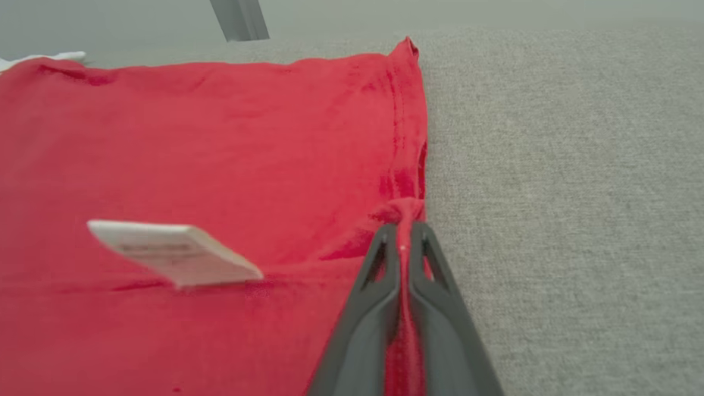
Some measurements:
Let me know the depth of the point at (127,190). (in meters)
0.176 m.
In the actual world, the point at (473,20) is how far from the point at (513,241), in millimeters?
521 mm.
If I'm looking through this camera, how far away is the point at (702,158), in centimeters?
15.5 cm.
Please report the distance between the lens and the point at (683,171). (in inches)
5.9 in.
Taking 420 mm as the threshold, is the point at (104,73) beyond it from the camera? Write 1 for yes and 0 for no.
0
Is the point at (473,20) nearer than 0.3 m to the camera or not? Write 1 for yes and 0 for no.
0
